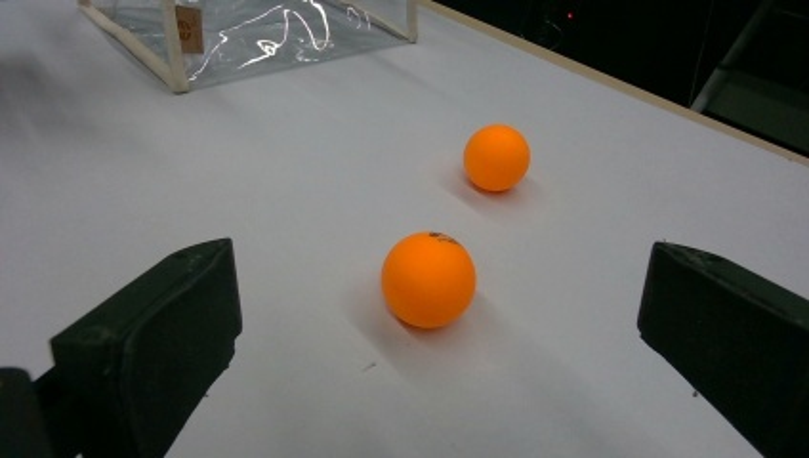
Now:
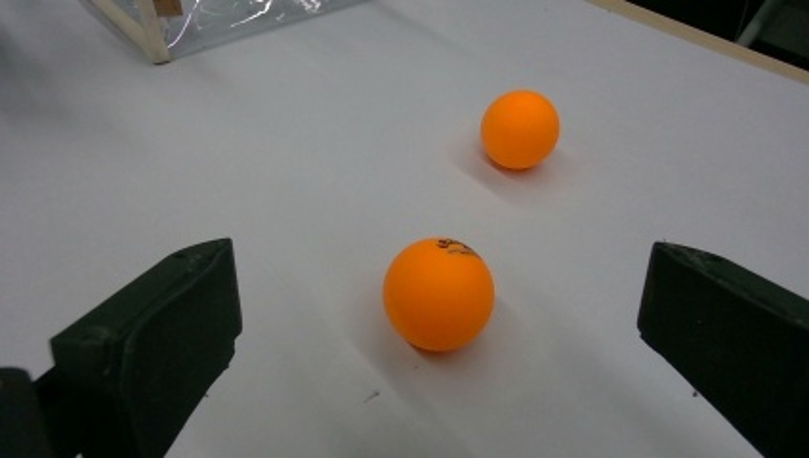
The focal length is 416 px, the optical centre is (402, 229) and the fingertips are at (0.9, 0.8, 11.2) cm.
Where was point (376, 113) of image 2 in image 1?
[371, 142]
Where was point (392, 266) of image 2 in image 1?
[389, 254]
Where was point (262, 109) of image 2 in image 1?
[271, 134]
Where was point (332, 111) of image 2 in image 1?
[333, 139]
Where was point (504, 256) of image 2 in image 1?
[485, 260]
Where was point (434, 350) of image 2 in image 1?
[424, 327]
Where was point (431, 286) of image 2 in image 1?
[423, 267]
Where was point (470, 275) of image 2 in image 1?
[457, 260]
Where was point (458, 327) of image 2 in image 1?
[447, 305]
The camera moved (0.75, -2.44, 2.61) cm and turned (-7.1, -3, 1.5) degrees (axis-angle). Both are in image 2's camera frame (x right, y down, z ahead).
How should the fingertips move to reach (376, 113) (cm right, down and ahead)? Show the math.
In image 1: (371, 142)
Lens distortion: small
Corrected for the turn = (371, 142) rotated by (7.1, 3, -1.5) degrees = (389, 87)
Parallax in y = 87 - 113 = -26 px
Pixels from centre = 87 - 229 = -142 px
Depth = (focal length * move down - pixels from centre * move ahead) / parallax = (416 * (-2.44) - (-142) * 2.61) / (-26) = (-1015.04 - (-370.62)) / (-26) = -644.42 / (-26) = 24.8 cm
Right of the camera = (x - centre x) * depth / focal length = (376 - 402) * 24.8 / 416 = -1.6 cm
Down from the camera = (y - centre y) * depth / focal length = (113 - 229) * 24.8 / 416 = -6.9 cm
From the fingertips = (right, down, depth) - fingertips = (-1.6, -6.9, 24.8) - (0.9, 0.8, 11.2) = (-2.5, -7.7, 13.6) cm
Between the fingers? no
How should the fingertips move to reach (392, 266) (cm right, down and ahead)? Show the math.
In image 1: (389, 254)
Lens distortion: small
Corrected for the turn = (389, 254) rotated by (7.1, 3, -1.5) degrees = (411, 202)
Parallax in y = 202 - 266 = -64 px
Pixels from centre = 202 - 229 = -27 px
Depth = (focal length * move down - pixels from centre * move ahead) / parallax = (416 * (-2.44) - (-27) * 2.61) / (-64) = (-1015.04 - (-70.47)) / (-64) = -944.57 / (-64) = 14.8 cm
Right of the camera = (x - centre x) * depth / focal length = (392 - 402) * 14.8 / 416 = -0.4 cm
Down from the camera = (y - centre y) * depth / focal length = (266 - 229) * 14.8 / 416 = 1.3 cm
From the fingertips = (right, down, depth) - fingertips = (-0.4, 1.3, 14.8) - (0.9, 0.8, 11.2) = (-1.3, 0.5, 3.6) cm
Between the fingers? no
